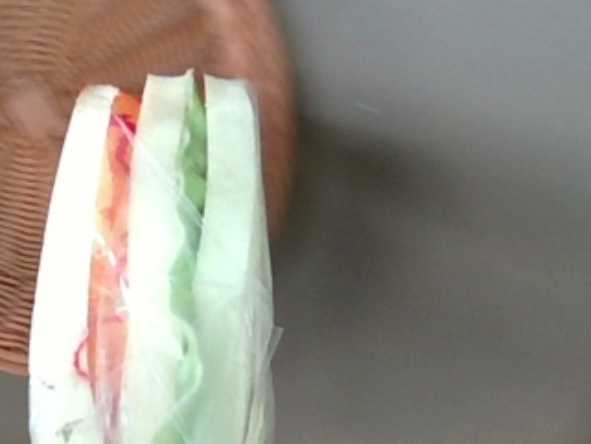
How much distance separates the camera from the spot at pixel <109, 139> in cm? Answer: 17.8 cm.
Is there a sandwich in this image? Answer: Yes.
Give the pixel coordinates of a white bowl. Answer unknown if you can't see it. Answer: unknown
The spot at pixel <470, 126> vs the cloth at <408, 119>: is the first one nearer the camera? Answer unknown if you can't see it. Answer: unknown
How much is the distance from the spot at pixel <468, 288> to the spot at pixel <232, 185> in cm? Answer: 24.4 cm.
